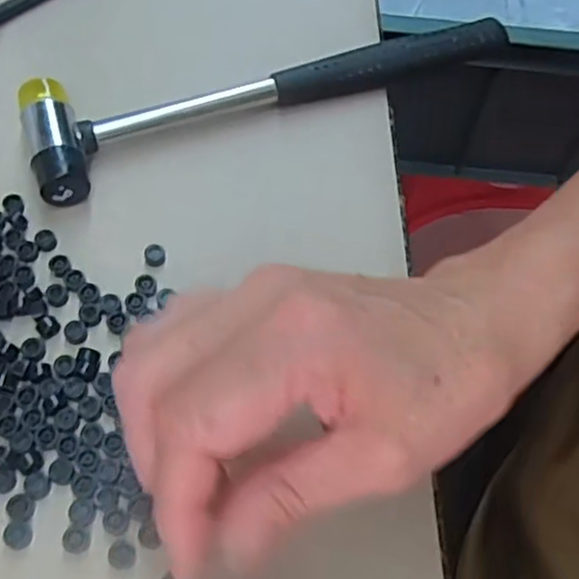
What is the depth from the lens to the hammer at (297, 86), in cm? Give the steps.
Opposite edges: (20, 111), (508, 43)
Real size across the view ≈ 24.5 cm
Size in the image = √((508 − 20)² + (111 − 43)²) = 493 px
Focal length ≈ 700 px
Depth = focal length × real size ÷ size in the image = 700 × 24.5 ÷ 493 = 34.8 cm
